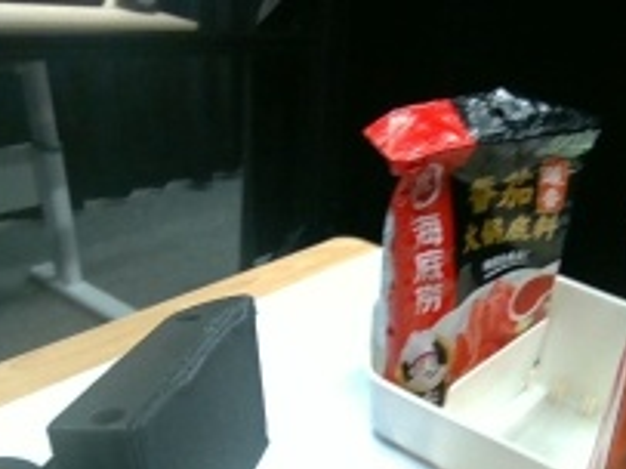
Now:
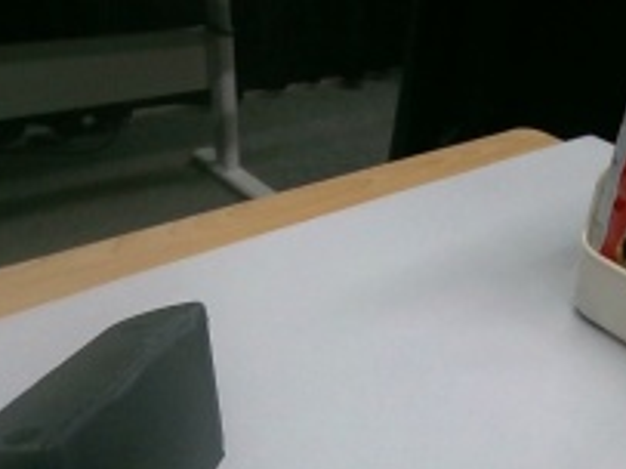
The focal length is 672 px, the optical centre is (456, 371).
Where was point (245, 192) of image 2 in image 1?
[91, 307]
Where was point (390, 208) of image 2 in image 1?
hidden
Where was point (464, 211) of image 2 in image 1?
[267, 336]
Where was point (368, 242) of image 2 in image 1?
hidden
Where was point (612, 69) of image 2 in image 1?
hidden
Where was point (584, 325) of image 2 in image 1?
[383, 445]
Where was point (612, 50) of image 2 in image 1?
hidden
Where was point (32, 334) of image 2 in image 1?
out of view
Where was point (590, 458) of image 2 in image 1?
out of view
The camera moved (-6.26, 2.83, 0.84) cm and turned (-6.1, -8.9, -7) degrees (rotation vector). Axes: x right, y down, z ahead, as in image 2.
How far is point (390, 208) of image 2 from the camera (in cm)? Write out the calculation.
In image 1: hidden, so can't triangulate
Estimated depth ≈ 50.4 cm
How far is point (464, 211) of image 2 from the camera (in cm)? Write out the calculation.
In image 1: (267, 336)
Lens distortion: small
Corrected for the turn = (267, 336) rotated by (6.1, 8.9, 7) degrees = (384, 250)
Parallax in x = 384 - 464 = -80 px
Pixels from centre = 384 - 456 = -72 px
Depth = (focal length · move right - pixels from centre · move ahead) / parallax = (672 · (-6.26) - (-72) · 0.84) / (-80) = (-4206.72 - (-60.48)) / (-80) = -4146.24 / (-80) = 51.8 cm
